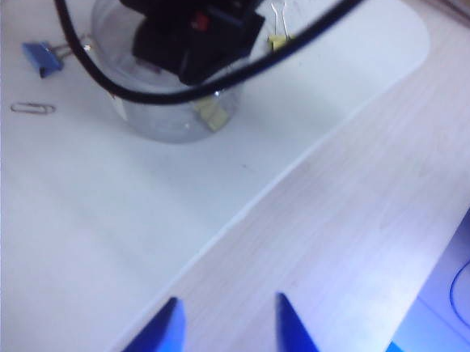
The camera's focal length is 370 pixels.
Give the horizontal offset in the image from the fingertips to the blue clip located at (40,54). Give it in cm. Round it. -> Left: 16 cm.
What's the remaining forward stroke to the blue clip located at (40,54)? Give it in cm. Round it. -> 20 cm.
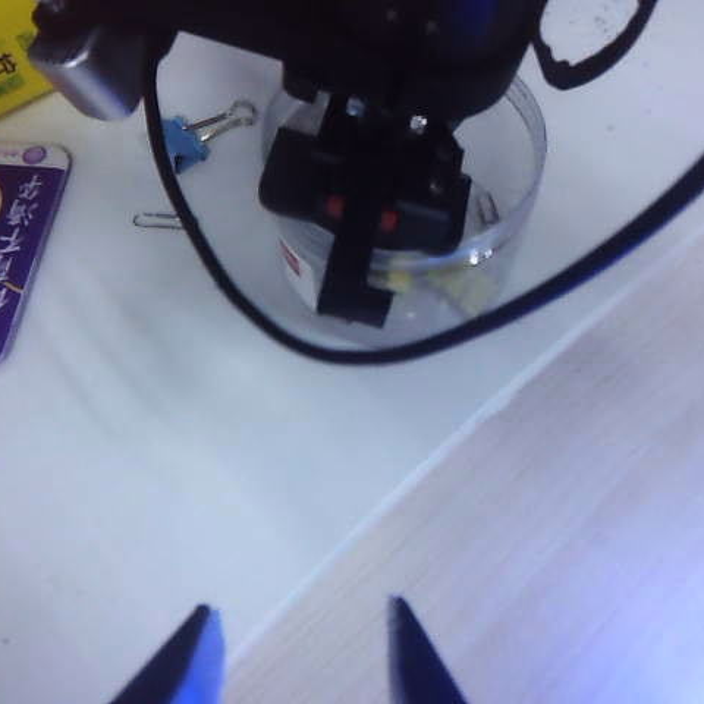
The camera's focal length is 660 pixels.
Give the horizontal offset in the image from the fingertips to the blue clip located at (187,138). Give it in cm. Round it. -> Left: 8 cm.
What's the remaining forward stroke to the blue clip located at (187,138)? Give it in cm. Round it. -> 25 cm.
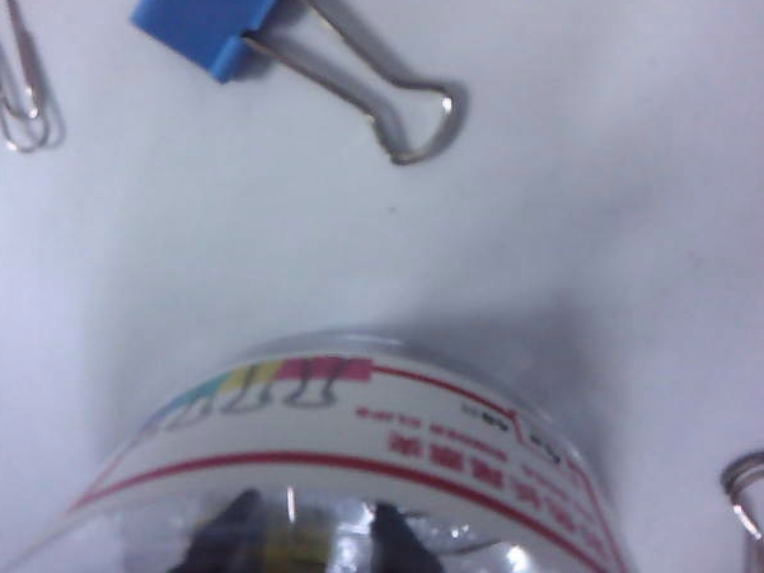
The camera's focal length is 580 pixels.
Give the horizontal offset in the image from the fingertips to the paper clip located at (0,71). Give it in cm. Round it. -> Left: 6 cm.
What's the remaining forward stroke to the blue binder clip located at (206,10)? Give it in cm. Round it. -> 3 cm.
